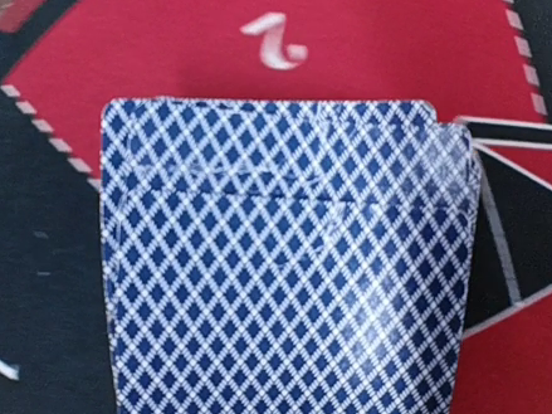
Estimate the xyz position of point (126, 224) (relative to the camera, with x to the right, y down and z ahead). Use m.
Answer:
(-0.024, 0.003, 0.067)

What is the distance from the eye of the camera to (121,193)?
0.067 m

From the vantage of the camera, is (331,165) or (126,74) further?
(126,74)

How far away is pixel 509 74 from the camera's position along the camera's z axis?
0.092 meters

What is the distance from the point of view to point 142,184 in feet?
0.219

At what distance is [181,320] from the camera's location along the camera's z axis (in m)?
0.066

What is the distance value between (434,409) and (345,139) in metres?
0.051

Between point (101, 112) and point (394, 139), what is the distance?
0.066m

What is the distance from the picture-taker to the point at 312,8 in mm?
92

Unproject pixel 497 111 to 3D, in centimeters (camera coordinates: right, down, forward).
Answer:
(5.3, -2.3, 9.2)

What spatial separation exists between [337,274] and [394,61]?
54 mm

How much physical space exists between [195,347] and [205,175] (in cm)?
2.8

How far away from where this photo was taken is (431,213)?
0.221 ft

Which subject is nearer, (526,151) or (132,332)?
(132,332)

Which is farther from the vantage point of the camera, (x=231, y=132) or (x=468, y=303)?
(x=468, y=303)

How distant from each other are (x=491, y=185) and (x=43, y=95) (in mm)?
111

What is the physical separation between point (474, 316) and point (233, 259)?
6.3 cm

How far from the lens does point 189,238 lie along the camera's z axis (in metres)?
0.066

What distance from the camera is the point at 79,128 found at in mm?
93

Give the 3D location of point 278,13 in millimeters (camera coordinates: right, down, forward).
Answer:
(1, -45, 92)

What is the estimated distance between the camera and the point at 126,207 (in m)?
0.067
